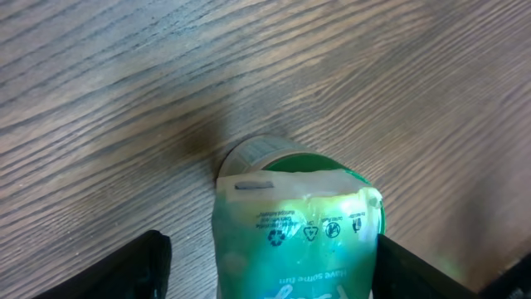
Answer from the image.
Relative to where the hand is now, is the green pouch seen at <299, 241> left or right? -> right
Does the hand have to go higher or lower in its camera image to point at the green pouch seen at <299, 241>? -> up
